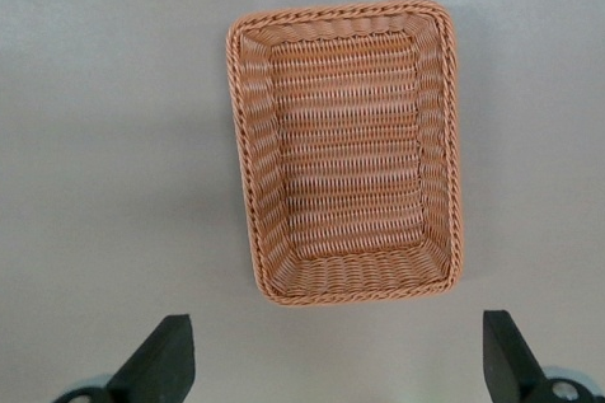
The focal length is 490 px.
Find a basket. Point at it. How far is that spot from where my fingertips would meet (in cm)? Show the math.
Where the fingertips would meet: at (339, 320), depth ≈ 16.4 cm
Basket: at (345, 89), depth ≈ 58.6 cm
Ahead = object depth − fingertip depth = 58.6 − 16.4 = 42.2 cm
Right of the fingertips ≈ -2.1 cm
Down from the fingertips ≈ -12.2 cm
Straight-line distance = √(ahead² + right² + down²) = √(42.2² + (-2.1)² + (-12.2)²) = 44.0 cm
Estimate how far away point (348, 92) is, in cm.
58.7
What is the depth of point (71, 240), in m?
0.63
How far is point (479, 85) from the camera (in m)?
0.59
